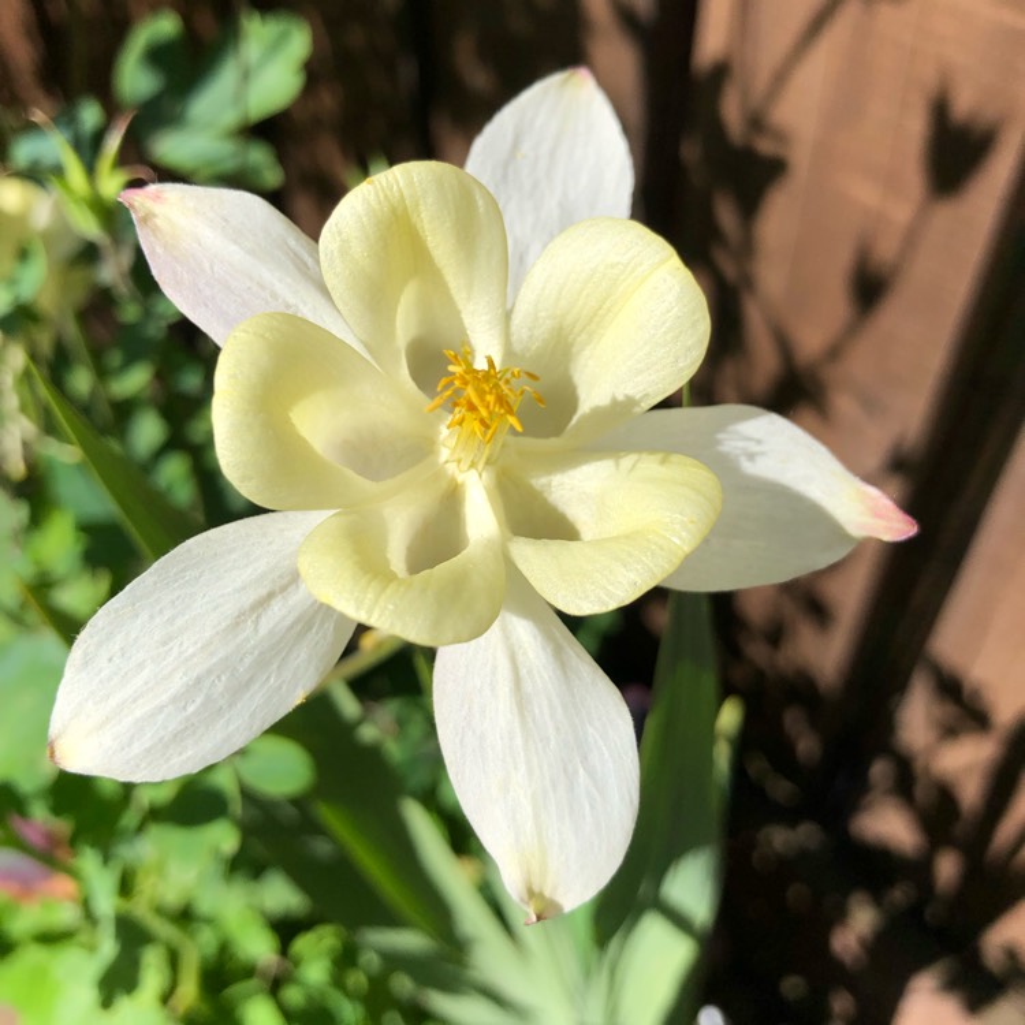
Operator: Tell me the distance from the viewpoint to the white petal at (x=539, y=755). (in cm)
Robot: 13.8 cm.
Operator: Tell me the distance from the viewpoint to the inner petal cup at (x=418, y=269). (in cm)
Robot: 14.8 cm.
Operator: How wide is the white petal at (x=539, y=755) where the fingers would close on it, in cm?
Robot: 1.6 cm.
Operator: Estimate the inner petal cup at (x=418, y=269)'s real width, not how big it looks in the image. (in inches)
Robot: 0.6 in.
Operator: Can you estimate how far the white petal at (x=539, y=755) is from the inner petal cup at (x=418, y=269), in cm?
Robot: 4.6 cm.
